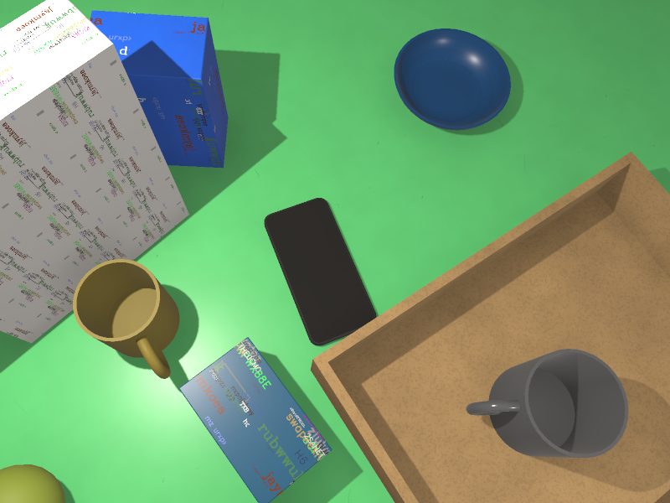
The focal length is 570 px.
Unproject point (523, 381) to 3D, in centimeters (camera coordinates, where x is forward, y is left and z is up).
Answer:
(49.7, -16.4, -11.4)

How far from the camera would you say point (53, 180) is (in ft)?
1.351

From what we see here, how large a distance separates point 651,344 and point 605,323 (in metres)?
0.052

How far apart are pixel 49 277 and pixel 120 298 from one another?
8.9 centimetres

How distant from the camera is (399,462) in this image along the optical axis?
55.0 centimetres

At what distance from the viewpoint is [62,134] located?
385 millimetres

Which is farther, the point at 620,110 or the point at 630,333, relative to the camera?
the point at 620,110

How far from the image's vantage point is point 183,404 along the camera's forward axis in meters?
0.557

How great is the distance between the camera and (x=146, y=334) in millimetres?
503

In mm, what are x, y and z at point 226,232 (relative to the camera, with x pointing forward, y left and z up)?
(618, 118, 21)

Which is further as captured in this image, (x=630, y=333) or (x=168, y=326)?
(x=630, y=333)

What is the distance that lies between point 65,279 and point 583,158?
0.584 metres

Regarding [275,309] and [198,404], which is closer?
[198,404]

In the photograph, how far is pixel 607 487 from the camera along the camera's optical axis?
21.88 inches

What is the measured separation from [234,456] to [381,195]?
320mm

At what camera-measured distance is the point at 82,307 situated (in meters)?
0.506

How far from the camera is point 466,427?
0.565 meters
